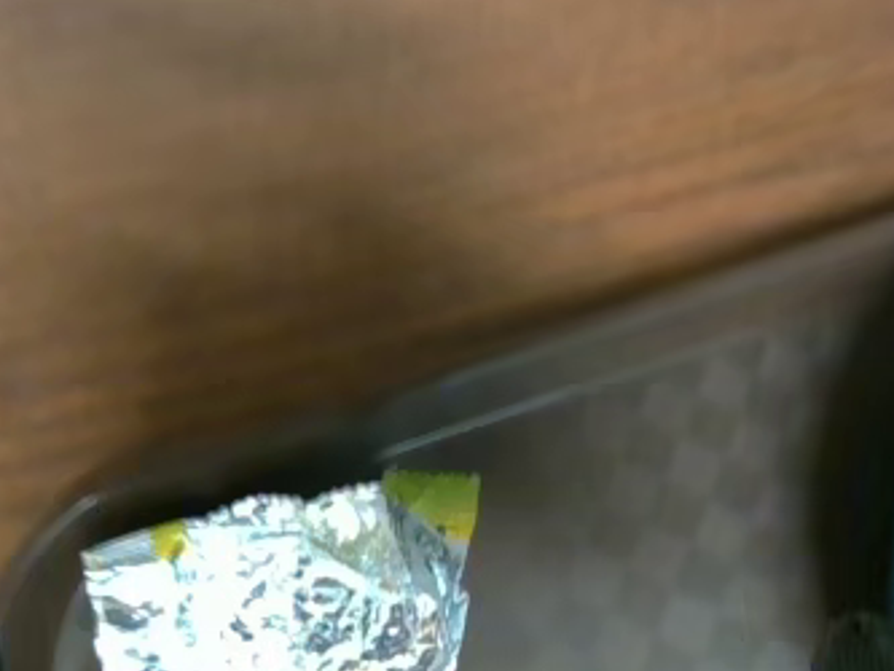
Suppose a toy car drives from the silver foil wrapper straight to the photo's left side. Does it have to cross the middle of the photo? Answer: no
Going by the picture, should the silver foil wrapper be shifted right or left to make it less off-centre? Answer: right
